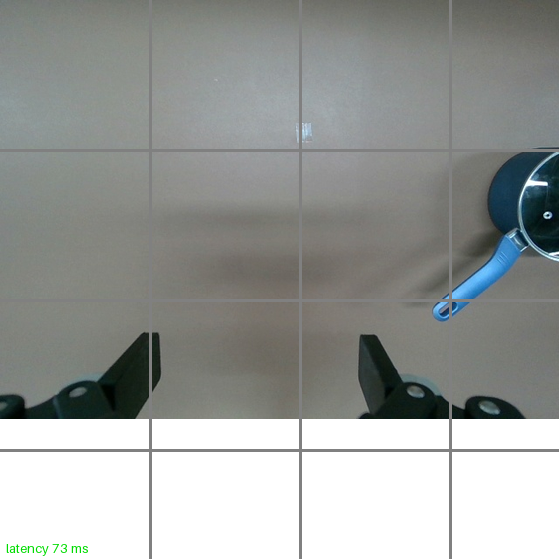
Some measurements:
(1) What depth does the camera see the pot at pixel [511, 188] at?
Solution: approximately 499mm
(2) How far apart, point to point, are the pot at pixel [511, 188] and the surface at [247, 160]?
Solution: approximately 401mm
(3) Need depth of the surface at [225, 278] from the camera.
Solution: approximately 579mm
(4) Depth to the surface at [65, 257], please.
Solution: approximately 572mm
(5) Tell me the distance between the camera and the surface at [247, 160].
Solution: approximately 544mm
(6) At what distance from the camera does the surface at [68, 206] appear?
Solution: approximately 557mm
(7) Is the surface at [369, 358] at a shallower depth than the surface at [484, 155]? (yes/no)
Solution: yes
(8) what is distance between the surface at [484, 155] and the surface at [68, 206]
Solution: approximately 688mm
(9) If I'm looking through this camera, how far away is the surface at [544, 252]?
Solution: approximately 495mm
